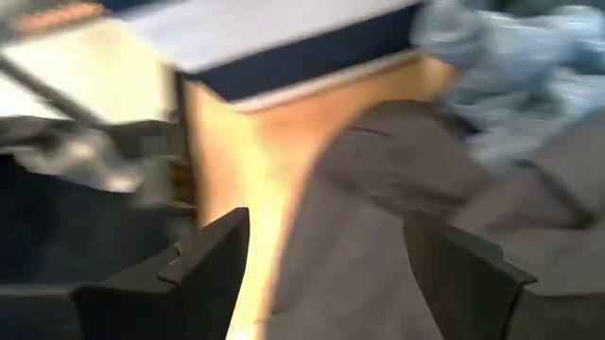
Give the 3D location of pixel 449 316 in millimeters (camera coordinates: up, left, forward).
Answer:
(-39, -39, 81)

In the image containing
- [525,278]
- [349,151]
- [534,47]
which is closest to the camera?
[525,278]

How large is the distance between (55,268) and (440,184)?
1.132 ft

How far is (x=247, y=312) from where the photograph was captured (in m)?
0.254

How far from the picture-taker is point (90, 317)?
1.36 inches

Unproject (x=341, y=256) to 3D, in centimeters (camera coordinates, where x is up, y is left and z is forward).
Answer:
(-6.7, -3.0, 23.6)

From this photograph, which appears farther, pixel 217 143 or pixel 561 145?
pixel 217 143

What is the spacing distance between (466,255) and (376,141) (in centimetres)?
17.9

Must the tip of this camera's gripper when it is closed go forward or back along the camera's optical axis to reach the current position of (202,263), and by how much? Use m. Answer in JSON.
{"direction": "back", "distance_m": 0.044}

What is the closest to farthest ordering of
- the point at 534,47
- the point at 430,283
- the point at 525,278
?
the point at 525,278 → the point at 430,283 → the point at 534,47

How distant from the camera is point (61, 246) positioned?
0.951 feet

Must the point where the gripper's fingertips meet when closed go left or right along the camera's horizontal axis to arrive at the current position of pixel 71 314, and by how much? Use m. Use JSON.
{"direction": "left", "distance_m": 0.036}

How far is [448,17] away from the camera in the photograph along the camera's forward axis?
0.190 metres

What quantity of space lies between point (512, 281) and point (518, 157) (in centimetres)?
17.9

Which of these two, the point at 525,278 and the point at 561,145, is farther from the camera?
the point at 561,145

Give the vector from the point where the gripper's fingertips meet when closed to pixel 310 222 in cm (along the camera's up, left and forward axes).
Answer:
(-2.5, 0.4, 14.1)

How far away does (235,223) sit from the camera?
0.287 feet

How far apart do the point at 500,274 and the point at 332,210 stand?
18.7cm

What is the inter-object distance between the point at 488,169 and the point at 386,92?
0.125 m

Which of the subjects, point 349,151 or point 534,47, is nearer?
point 534,47

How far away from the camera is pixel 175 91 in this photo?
1.103ft

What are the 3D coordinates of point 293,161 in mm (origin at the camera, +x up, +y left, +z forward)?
(8, 9, 292)

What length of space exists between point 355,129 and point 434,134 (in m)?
0.060

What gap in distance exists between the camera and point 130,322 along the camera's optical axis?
4.1 cm

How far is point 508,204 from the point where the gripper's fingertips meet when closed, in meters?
0.152

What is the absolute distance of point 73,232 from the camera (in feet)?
0.960

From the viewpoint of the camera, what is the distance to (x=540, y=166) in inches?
7.72
